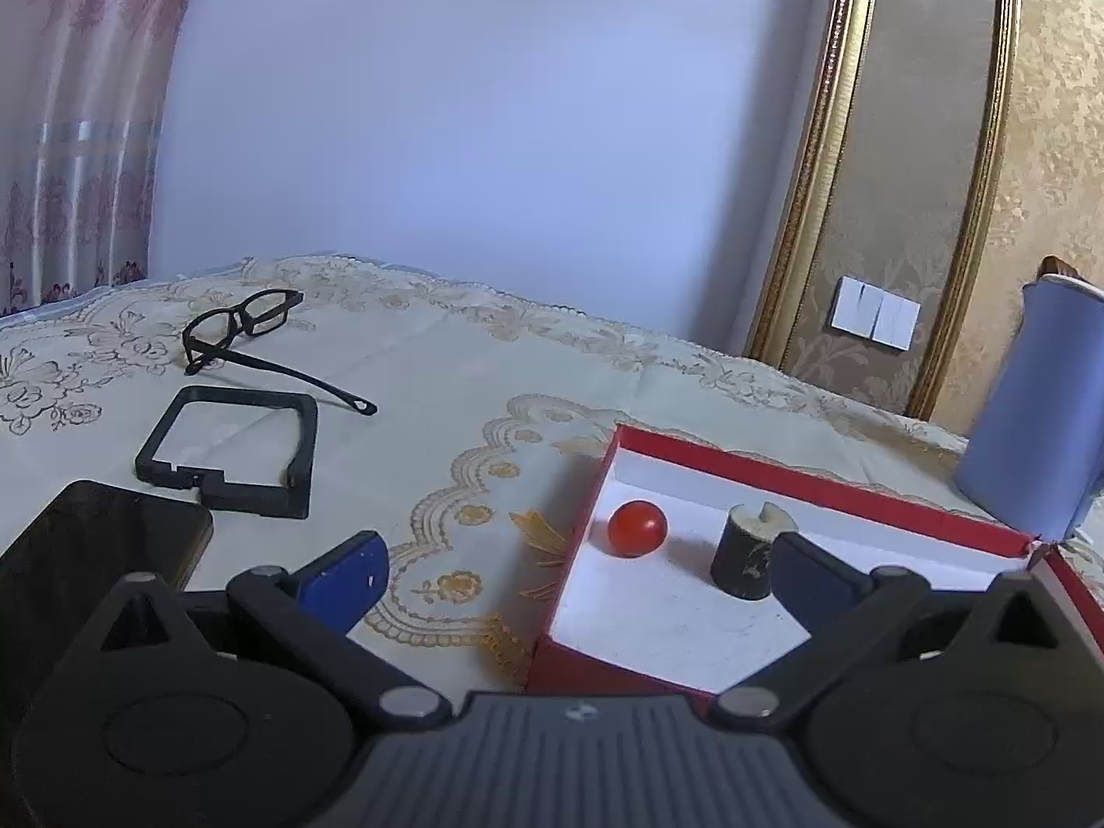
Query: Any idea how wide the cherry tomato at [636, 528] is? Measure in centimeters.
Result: around 2.8 cm
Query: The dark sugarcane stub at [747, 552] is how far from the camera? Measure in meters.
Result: around 0.242 m
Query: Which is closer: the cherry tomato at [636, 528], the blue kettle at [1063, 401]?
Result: the cherry tomato
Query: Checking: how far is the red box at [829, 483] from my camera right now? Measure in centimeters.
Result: around 31.9 cm
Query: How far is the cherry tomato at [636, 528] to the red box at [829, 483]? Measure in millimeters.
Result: around 136 mm
